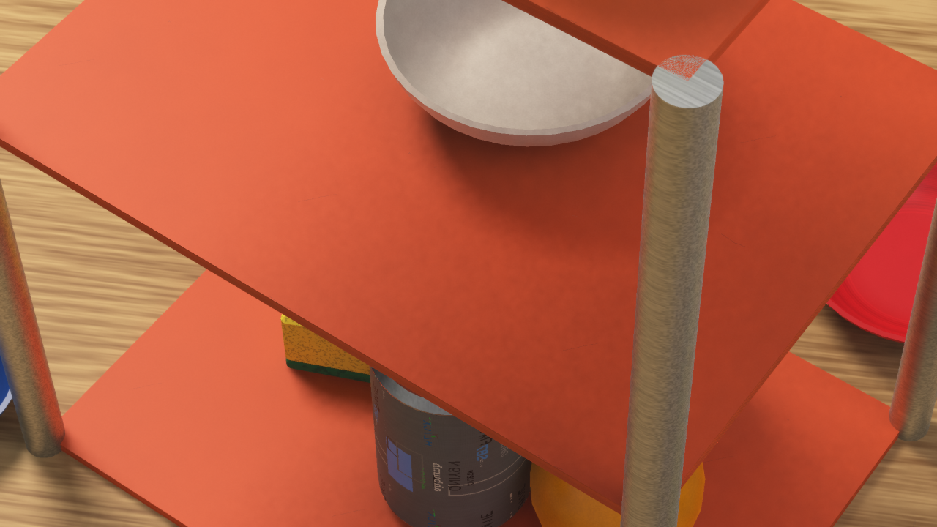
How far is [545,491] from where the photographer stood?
3.568 feet

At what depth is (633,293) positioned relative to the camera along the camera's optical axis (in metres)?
0.928

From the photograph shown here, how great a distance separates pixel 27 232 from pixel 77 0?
16.6 centimetres

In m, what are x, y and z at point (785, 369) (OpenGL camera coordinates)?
(0.155, -0.052, -1.191)

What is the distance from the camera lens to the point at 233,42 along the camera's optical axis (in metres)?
1.010

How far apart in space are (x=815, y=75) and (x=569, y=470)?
0.715 feet

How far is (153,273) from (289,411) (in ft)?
0.382

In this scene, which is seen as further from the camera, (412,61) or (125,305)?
(125,305)

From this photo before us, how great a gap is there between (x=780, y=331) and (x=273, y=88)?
233 millimetres

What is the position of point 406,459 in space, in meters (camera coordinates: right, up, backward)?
(-0.028, -0.088, -1.089)

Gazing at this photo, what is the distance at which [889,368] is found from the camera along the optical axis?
3.929 feet

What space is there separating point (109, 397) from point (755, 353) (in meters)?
0.396

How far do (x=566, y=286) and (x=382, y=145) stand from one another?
0.333ft

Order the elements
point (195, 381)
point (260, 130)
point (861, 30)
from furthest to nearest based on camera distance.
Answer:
point (861, 30)
point (195, 381)
point (260, 130)

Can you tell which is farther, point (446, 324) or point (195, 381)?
point (195, 381)

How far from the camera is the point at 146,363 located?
3.931ft

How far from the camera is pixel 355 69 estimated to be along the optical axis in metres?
1.000

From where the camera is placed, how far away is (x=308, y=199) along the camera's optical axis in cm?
95.8

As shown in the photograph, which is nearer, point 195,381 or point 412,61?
point 412,61

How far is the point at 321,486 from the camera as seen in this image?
3.783ft

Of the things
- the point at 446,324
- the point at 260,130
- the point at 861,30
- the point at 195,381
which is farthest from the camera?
the point at 861,30

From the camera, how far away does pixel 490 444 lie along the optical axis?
3.524ft

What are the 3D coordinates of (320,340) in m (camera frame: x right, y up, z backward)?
(-0.071, -0.037, -1.169)
